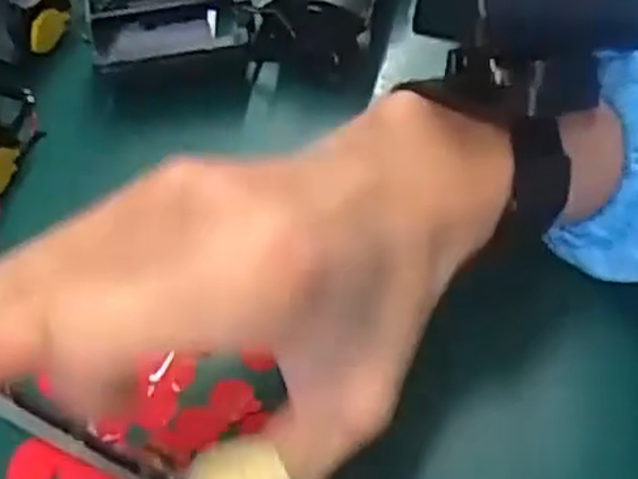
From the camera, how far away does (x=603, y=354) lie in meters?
0.333

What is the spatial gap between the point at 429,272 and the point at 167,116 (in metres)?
0.178

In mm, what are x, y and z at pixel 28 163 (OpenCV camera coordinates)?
(-123, -32, 371)

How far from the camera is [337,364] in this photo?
0.770ft

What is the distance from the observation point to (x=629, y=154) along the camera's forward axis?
11.50 inches

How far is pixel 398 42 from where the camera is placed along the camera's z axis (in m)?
0.397

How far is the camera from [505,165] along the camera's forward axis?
271mm

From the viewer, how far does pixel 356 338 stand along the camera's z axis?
9.29 inches

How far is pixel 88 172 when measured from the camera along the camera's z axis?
38.3cm

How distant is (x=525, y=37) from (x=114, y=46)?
0.664ft

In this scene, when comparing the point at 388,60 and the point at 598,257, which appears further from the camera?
the point at 388,60

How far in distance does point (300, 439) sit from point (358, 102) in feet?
0.651

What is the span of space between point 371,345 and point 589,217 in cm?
11.3

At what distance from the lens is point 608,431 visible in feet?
1.050

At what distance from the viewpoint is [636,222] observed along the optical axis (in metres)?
0.302

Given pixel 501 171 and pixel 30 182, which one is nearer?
pixel 501 171

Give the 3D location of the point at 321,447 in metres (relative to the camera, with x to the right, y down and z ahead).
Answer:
(0.001, 0.055, 0.240)

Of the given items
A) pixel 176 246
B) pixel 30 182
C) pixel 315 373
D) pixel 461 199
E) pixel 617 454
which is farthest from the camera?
pixel 30 182

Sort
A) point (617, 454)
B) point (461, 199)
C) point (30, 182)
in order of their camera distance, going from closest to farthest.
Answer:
point (461, 199) < point (617, 454) < point (30, 182)

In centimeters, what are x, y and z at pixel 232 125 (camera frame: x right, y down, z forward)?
(-3.9, -5.1, 40.1)

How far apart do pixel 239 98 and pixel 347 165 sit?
158 mm

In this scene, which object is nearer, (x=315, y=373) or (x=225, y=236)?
(x=225, y=236)

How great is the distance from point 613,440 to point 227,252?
18.3cm
